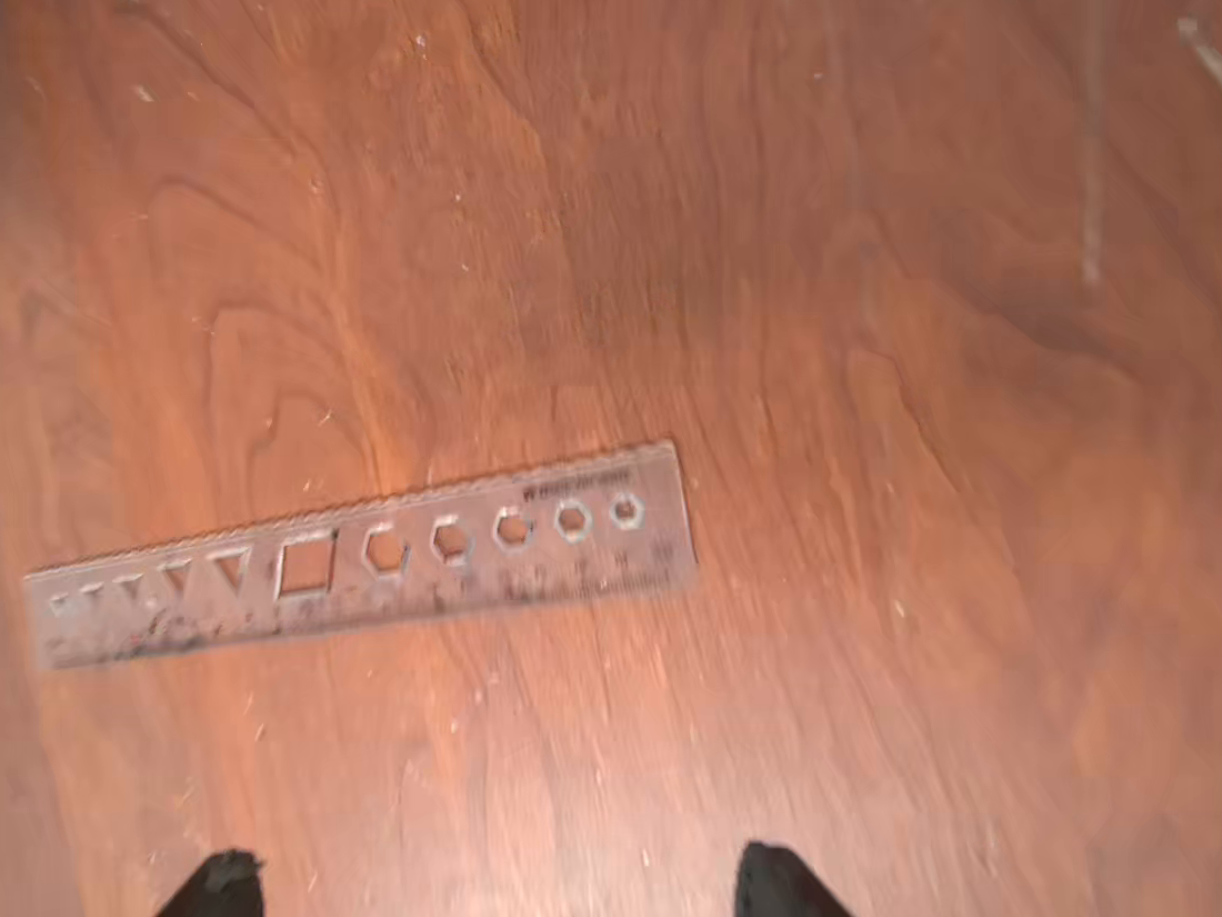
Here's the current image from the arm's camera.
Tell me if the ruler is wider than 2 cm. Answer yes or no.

yes

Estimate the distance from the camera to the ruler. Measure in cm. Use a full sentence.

The ruler has a depth from the camera of 18.4 cm.

